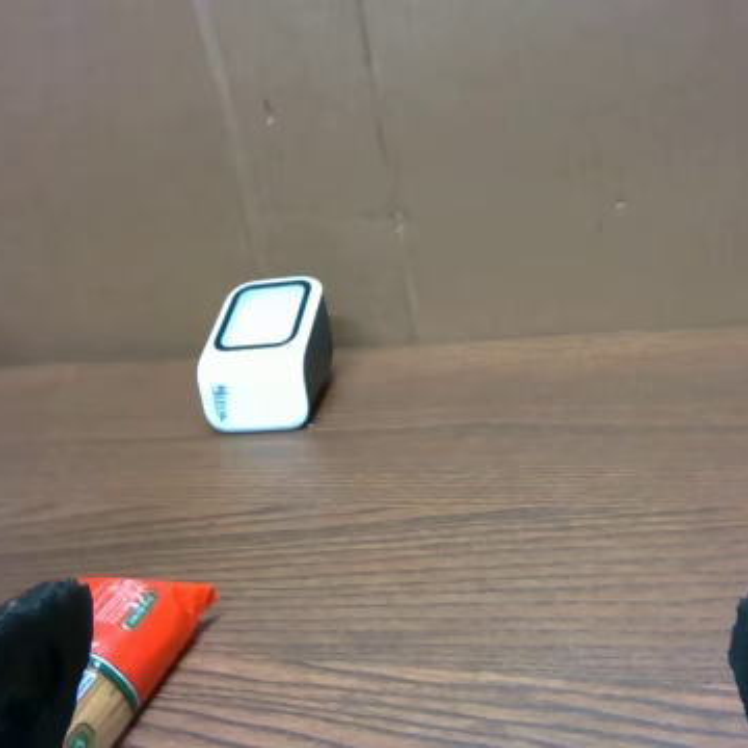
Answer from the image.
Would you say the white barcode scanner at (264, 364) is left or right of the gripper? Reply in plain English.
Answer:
Looks like left.
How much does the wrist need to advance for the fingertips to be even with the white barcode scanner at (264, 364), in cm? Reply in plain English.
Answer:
39.8 cm forward.
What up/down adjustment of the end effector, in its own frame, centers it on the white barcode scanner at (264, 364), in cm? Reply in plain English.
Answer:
You'd move 13.8 cm down.
